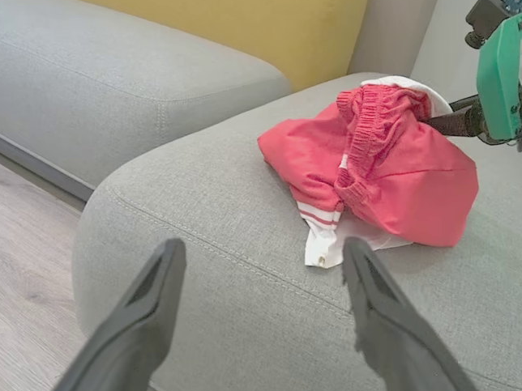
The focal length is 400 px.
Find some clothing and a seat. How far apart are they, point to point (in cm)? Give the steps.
Clothing: at (364, 163), depth ≈ 37.0 cm
Seat: at (263, 371), depth ≈ 37.8 cm
Difference in the image plane ≈ 21.9 cm
Depth difference = 37.8 - 37.0 = 0.8 cm
Straight-line distance = √(difference in the image plane² + depth difference²) = √(21.9² + 0.8²) = 21.9 cm
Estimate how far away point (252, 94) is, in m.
0.933
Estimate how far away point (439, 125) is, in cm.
38.6
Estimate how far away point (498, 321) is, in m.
0.355
